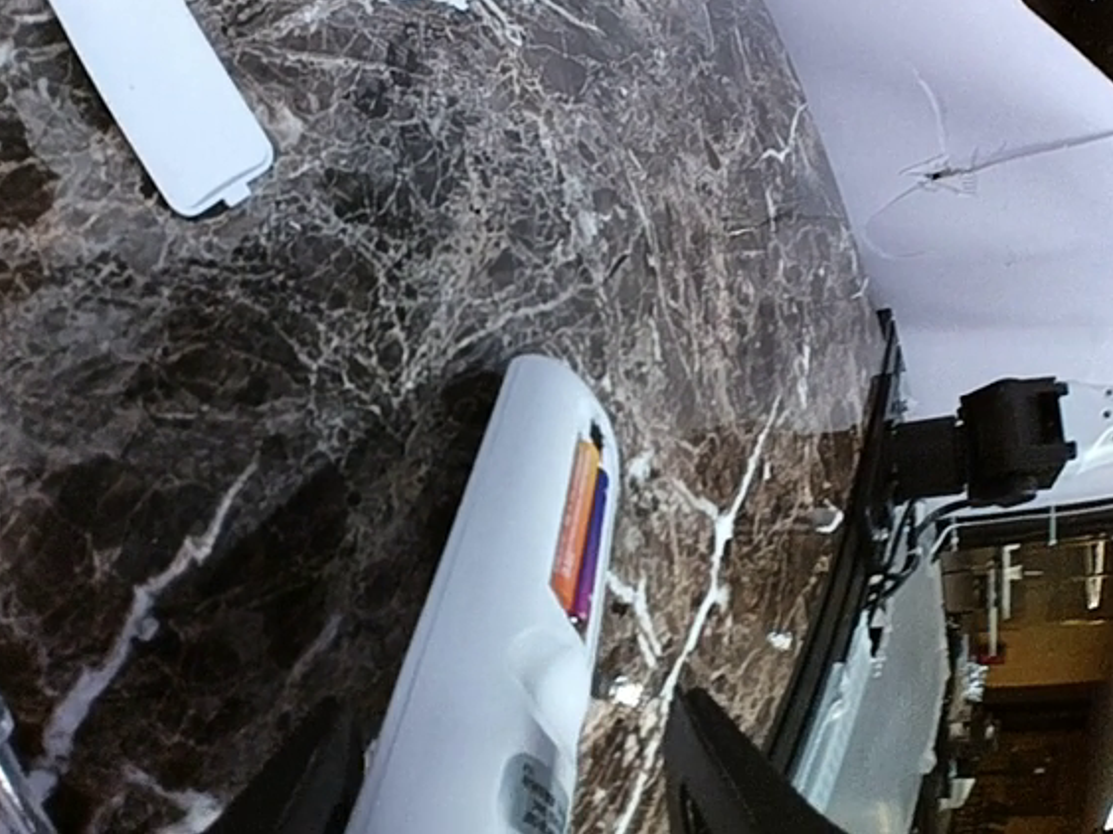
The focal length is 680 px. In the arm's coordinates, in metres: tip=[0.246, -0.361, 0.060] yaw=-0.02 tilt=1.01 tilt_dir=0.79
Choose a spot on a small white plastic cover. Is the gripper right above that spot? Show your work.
Small white plastic cover: at (149, 58)
Where the gripper would land: (337, 676)
Error right in the picture ~ -0.054 m
Error up in the picture ~ 0.115 m
Picture right, in the arm's axes = (cos(yaw), sin(yaw)) = (cos(-0.02), sin(-0.02)) = (1.000, -0.020)
Picture up, in the arm's axes = (-sin(yaw), cos(yaw)) = (0.020, 1.000)
Move = error right * picture right + error up * picture up = -0.054 * (1.000, -0.020) + 0.115 * (0.020, 1.000) = (-0.052, 0.116) m
Target = tip + move = (0.246, -0.361) + (-0.052, 0.116) = (0.194, -0.245) m
Length of the move = sqrt((-0.052)**2 + 0.116**2) = 0.127 m
Lined up (within 0.02 m)? 0.127 >= 0.02, so no
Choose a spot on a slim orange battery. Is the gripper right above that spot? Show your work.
Slim orange battery: at (584, 497)
Where the gripper would land: (337, 676)
Error right in the picture ~ 0.037 m
Error up in the picture ~ 0.037 m
Picture right, in the arm's axes = (cos(yaw), sin(yaw)) = (cos(-0.02), sin(-0.02)) = (1.000, -0.020)
Picture up, in the arm's axes = (-sin(yaw), cos(yaw)) = (0.020, 1.000)
Move = error right * picture right + error up * picture up = 0.037 * (1.000, -0.020) + 0.037 * (0.020, 1.000) = (0.038, 0.036) m
Target = tip + move = (0.246, -0.361) + (0.038, 0.036) = (0.284, -0.325) m
Length of the move = sqrt(0.038**2 + 0.036**2) = 0.052 m
Lined up (within 0.02 m)? 0.052 >= 0.02, so no
